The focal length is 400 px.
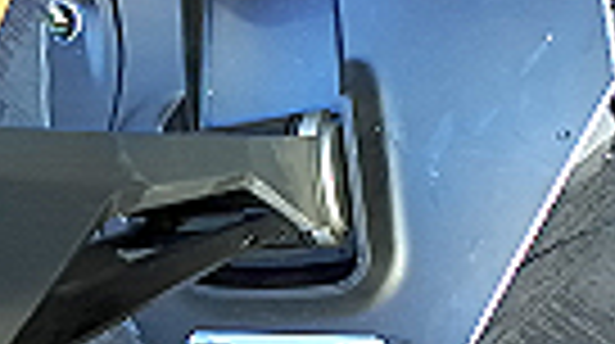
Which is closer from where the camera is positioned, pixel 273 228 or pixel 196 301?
pixel 273 228

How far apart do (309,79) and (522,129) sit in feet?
0.718

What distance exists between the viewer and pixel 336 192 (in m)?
0.356

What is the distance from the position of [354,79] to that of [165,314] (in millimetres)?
361

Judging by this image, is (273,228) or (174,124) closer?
(273,228)

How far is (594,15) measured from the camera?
1.125ft

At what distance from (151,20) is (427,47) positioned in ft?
1.083

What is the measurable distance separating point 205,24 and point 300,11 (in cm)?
12.1

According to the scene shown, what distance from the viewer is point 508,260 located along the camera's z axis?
0.362m

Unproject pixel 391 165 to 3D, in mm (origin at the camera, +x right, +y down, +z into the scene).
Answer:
(83, -7, 393)

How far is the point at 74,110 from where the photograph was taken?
1.753 ft

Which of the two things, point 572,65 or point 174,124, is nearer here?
point 572,65

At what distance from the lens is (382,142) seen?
0.395 m

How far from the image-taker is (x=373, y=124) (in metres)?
0.398

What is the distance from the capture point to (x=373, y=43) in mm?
401

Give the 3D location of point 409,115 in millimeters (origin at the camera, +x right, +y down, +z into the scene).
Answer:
(99, -55, 389)

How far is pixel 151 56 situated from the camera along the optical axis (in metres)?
0.489

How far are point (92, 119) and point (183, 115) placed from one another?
0.145 metres

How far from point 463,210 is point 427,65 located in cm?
14.2

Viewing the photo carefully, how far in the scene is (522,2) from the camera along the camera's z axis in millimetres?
362

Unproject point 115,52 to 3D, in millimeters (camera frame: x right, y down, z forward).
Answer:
(-249, -155, 507)
